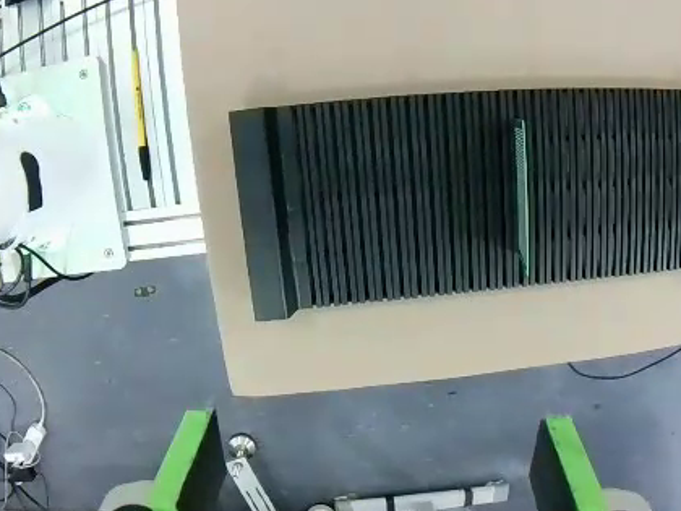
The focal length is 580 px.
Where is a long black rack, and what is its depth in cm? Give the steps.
Position in the image: (385, 201)
Edges: (486, 91), (507, 287)
Size in pixels = √((507 - 486)² + (287 - 91)²) = 197 px
Actual size ≈ 17.9 cm
Distance from the camera = focal length × actual size / size in pixels = 580 × 17.9 / 197 = 52.7 cm
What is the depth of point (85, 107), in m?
0.586
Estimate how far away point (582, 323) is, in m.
0.560
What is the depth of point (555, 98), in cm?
48.0
